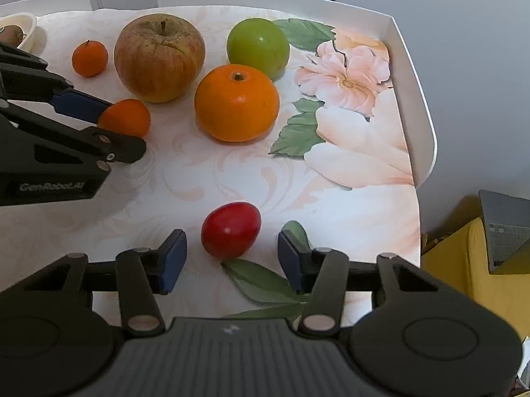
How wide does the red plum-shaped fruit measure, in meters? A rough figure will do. 0.03 meters
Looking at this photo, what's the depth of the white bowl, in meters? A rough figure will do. 0.30 meters
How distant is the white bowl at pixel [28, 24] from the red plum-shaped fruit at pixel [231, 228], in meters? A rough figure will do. 0.38 meters
